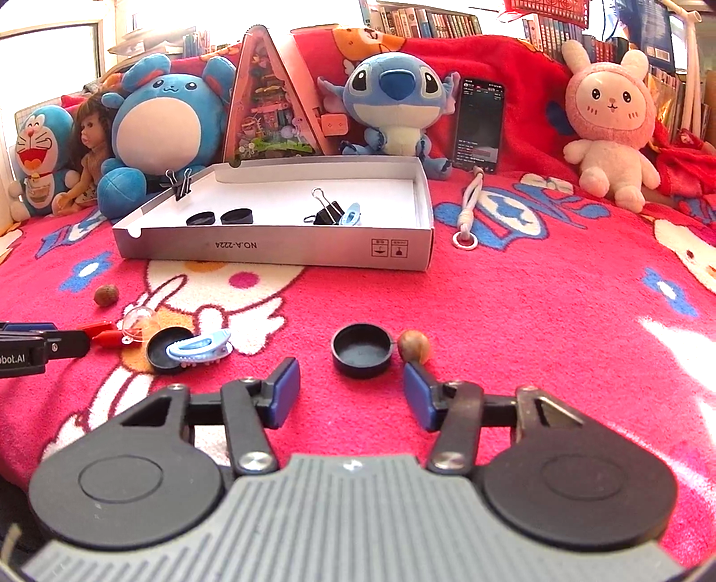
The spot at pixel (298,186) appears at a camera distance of 43.2 cm.
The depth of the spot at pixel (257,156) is 48.1 cm.
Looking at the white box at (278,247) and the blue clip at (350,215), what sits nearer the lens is the white box.
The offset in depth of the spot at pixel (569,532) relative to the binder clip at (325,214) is -28.0 cm.
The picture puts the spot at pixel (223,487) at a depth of 4.8 cm.
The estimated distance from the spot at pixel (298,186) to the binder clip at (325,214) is 14.5 cm.
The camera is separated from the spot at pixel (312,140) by 45.1 cm.
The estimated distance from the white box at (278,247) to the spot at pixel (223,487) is 21.9 cm.
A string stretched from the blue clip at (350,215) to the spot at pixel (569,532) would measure 30.3 cm.
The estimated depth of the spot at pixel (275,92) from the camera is 43.3 cm.
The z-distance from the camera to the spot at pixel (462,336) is 19.5 cm.
